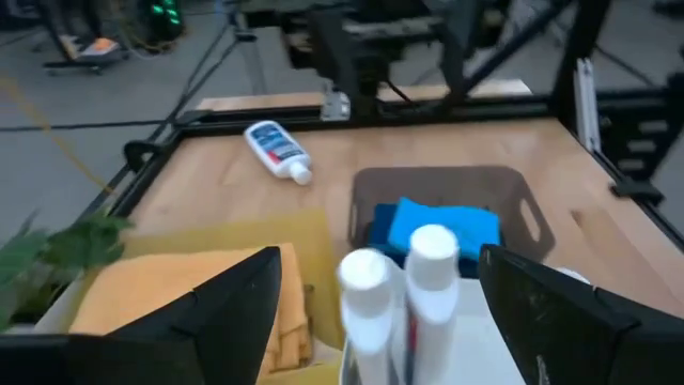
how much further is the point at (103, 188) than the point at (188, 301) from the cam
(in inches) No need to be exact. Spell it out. seventy-five inches
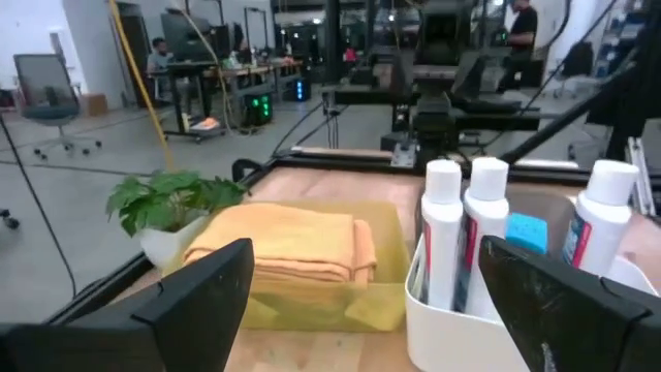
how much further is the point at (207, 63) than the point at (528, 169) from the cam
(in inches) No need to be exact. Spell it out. one hundred thirty-four inches
